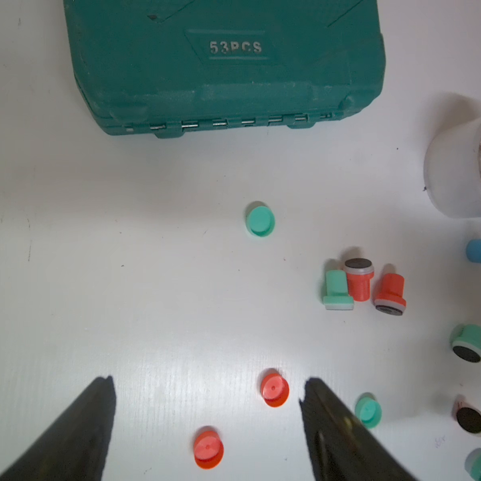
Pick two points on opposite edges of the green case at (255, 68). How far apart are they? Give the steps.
Actual size ≈ 23.7 cm
Edges: (73, 68), (384, 68)
Size in pixels = 384 − 73 = 311 px
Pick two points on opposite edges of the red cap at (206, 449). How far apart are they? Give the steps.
Actual size ≈ 2.6 cm
Edges: (194, 451), (223, 448)
Size in pixels = √((223 − 194)² + (451 − 448)²) = 29 px
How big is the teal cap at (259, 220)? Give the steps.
Actual size ≈ 2.7 cm
Edges: (252, 209), (269, 234)
Size in pixels = √((269 − 252)² + (234 − 209)²) = 30 px
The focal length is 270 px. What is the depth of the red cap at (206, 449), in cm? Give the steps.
Distance = focal length × actual size ÷ size in pixels = 270 × 2.6 ÷ 29 = 24.2 cm
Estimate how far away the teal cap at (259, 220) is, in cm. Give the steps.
Distance = focal length × actual size ÷ size in pixels = 270 × 2.7 ÷ 30 = 24.3 cm
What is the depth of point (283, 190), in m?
0.259
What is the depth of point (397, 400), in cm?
28.8
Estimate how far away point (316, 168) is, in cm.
26.8
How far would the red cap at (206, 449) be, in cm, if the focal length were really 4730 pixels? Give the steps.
Distance = focal length × actual size ÷ size in pixels = 4730 × 2.6 ÷ 29 = 424.1 cm
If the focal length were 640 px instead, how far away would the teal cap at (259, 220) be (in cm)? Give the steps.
Distance = focal length × actual size ÷ size in pixels = 640 × 2.7 ÷ 30 = 57.6 cm
